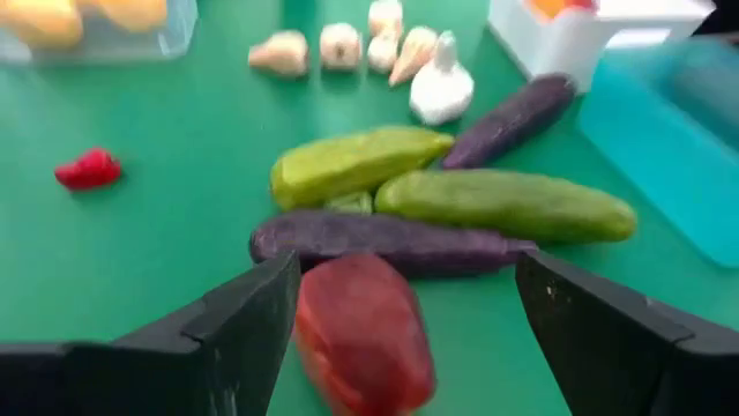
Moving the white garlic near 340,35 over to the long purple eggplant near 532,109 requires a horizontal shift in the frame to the right.
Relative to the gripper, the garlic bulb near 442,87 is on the right.
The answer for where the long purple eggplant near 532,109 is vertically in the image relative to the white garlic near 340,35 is down.
